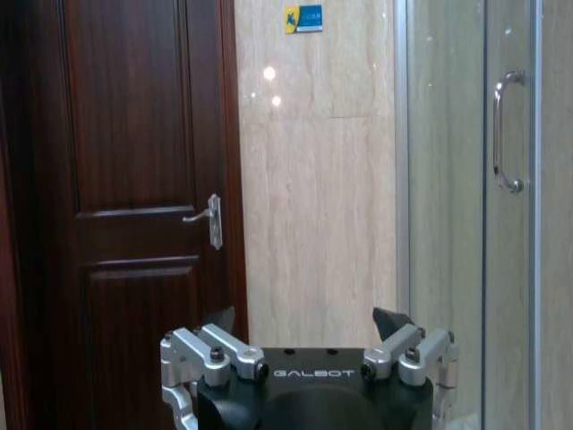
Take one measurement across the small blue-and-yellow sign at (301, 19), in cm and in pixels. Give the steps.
Physical size ≈ 12.1 cm
Edge pixels: (284, 20), (321, 18)
Apparent size = √((321 - 284)² + (20 - 18)²) = 37 px
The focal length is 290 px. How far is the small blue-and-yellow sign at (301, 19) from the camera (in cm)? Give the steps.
Distance from the camera = focal length · physical size / apparent size = 290 · 12.1 / 37 = 94.8 cm
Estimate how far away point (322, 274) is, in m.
0.96
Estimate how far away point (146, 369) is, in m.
1.08
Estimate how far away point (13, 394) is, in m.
0.95
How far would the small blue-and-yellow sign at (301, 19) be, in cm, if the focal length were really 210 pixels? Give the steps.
Distance from the camera = focal length · physical size / apparent size = 210 · 12.1 / 37 = 68.7 cm
